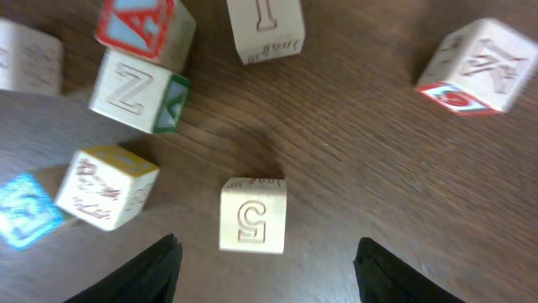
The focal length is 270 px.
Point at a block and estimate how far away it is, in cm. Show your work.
Location: (475, 77)
Endpoints: (440, 44), (518, 92)
Span in the image = √((518 − 440)² + (92 − 44)²) = 92 px
True span ≈ 4.1 cm
Depth = focal length × true span ÷ span in the image = 270 × 4.1 ÷ 92 = 12.0 cm
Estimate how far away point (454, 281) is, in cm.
15.7
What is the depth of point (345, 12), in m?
0.145
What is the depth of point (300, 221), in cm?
15.7
